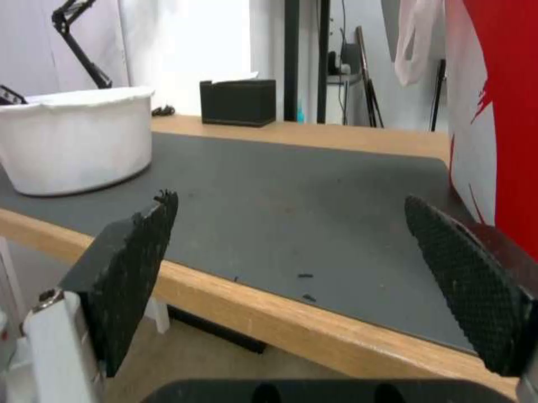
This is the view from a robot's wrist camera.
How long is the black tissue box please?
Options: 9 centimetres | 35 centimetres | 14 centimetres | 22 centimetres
22 centimetres
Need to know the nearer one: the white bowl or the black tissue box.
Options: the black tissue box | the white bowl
the white bowl
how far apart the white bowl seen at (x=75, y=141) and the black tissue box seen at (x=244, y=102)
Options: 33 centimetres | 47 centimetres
47 centimetres
